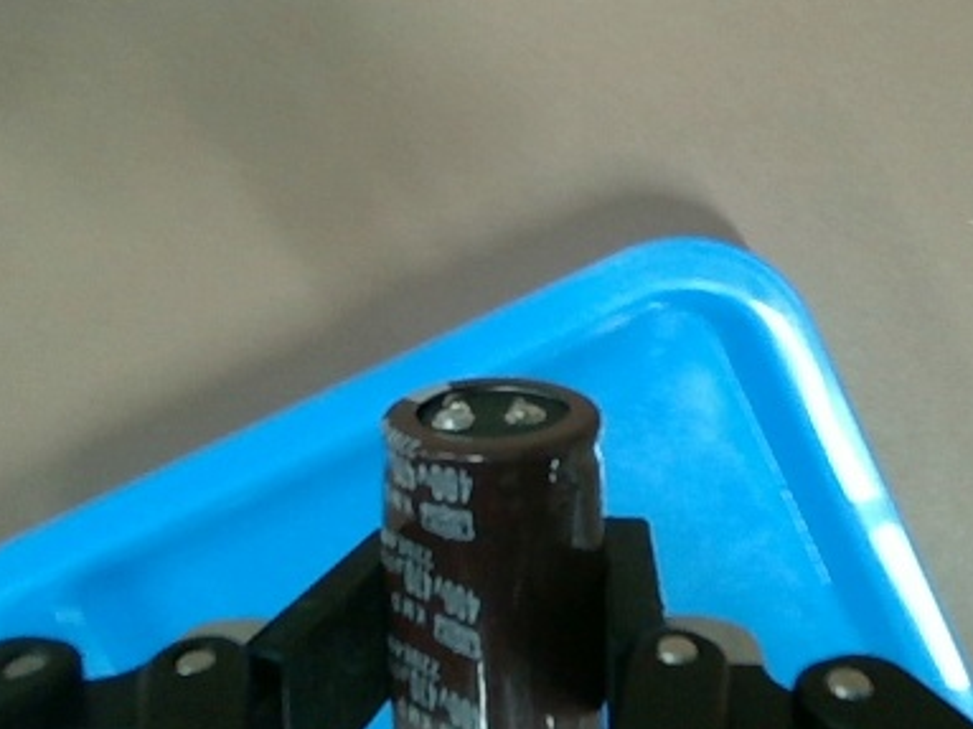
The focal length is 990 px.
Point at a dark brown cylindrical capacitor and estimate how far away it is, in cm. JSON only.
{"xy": [494, 519], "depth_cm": 12.3}
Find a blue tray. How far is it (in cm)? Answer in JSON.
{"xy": [732, 443], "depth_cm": 29.3}
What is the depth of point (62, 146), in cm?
27.9
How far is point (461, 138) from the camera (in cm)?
28.1
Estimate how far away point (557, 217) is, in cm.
28.4
